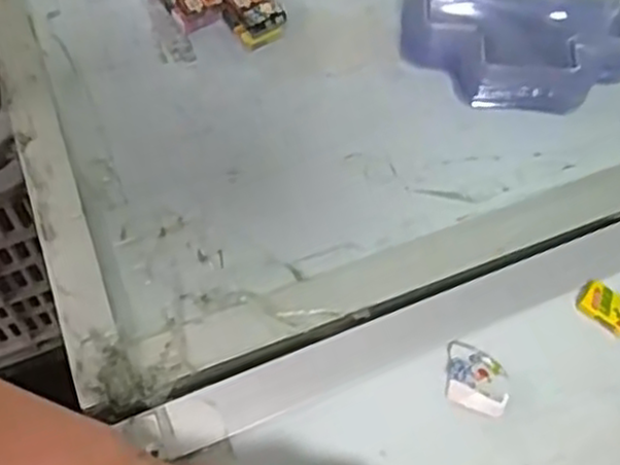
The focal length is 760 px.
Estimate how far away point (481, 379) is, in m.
0.353
